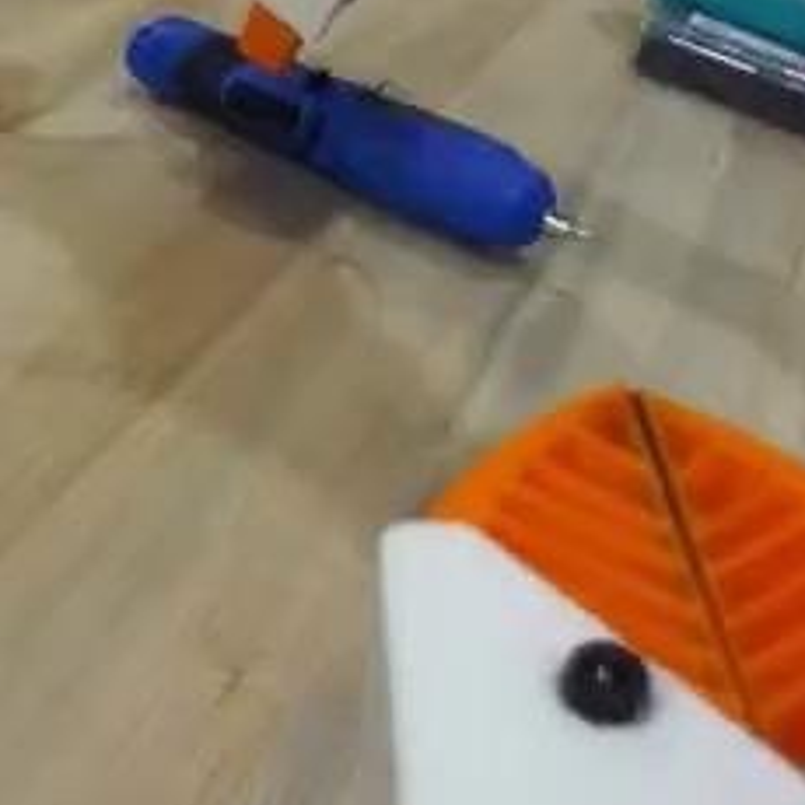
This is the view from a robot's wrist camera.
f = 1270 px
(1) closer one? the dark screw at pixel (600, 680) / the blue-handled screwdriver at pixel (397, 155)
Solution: the dark screw
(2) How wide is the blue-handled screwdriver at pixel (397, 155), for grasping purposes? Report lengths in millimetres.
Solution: 42 millimetres or so.
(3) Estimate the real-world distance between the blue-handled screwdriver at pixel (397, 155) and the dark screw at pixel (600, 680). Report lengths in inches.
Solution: Roughly 17.8 inches in a straight line.
